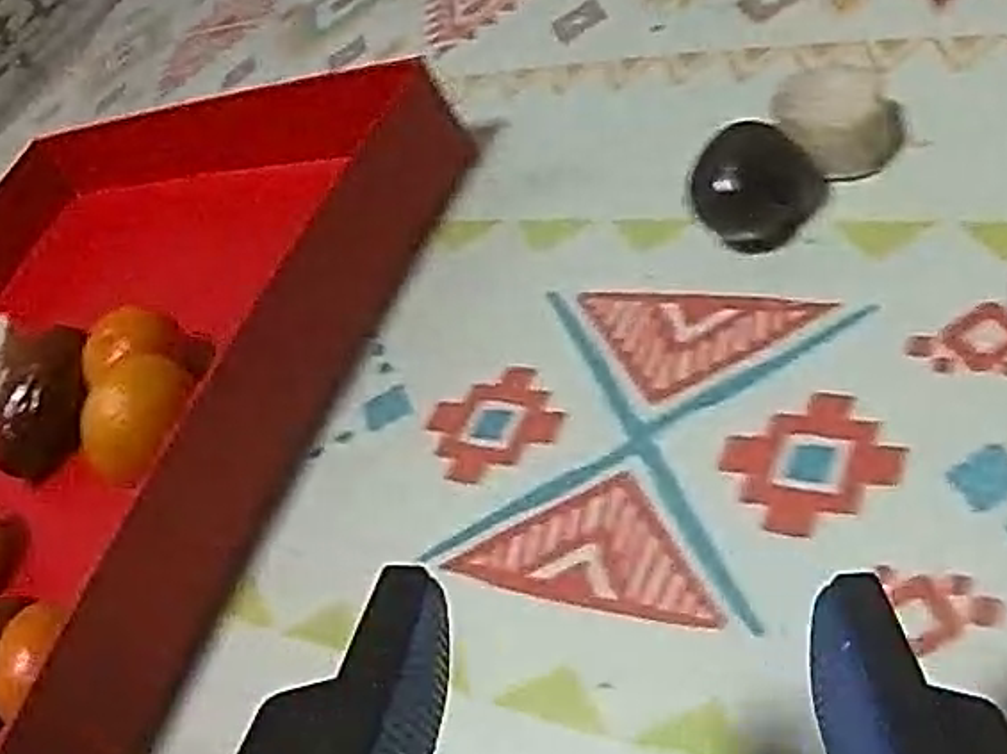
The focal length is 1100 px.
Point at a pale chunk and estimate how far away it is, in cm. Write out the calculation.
Location: (836, 123)
Endpoints: (798, 73), (888, 164)
Span in pixels = √((888 - 798)² + (164 - 73)²) = 128 px
Real span ≈ 3.1 cm
Distance = focal length × real span / span in pixels = 1100 × 3.1 / 128 = 26.6 cm
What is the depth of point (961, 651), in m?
0.174
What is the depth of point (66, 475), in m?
0.307
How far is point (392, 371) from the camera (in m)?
0.283
